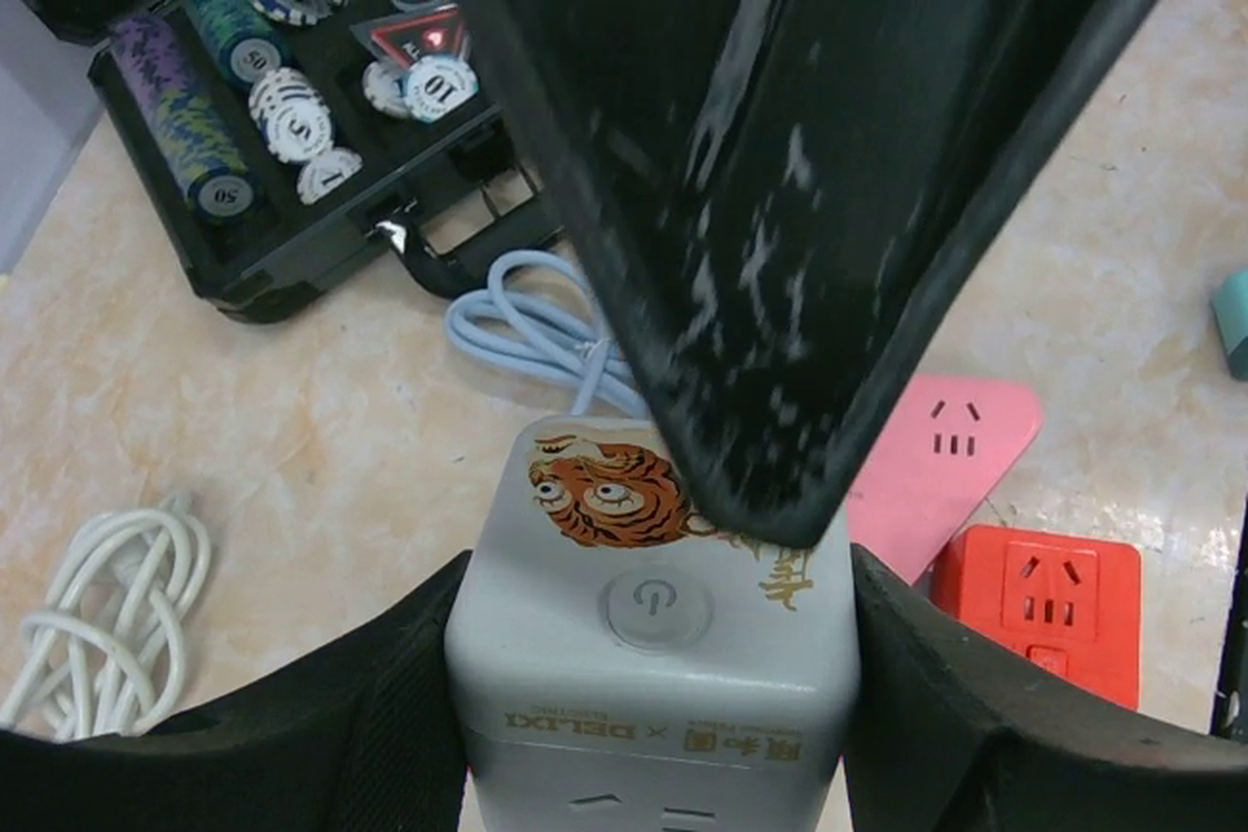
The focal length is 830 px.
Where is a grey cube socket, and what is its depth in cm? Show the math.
Location: (661, 653)
Edges: (452, 607), (854, 705)
Size in pixels = sqrt((854 - 452)**2 + (705 - 607)**2) = 414 px
True size ~ 5.4 cm
Distance = focal length * true size / size in pixels = 830 * 5.4 / 414 = 10.8 cm
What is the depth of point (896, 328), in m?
0.070
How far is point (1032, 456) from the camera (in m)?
0.382
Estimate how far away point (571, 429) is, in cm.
14.1
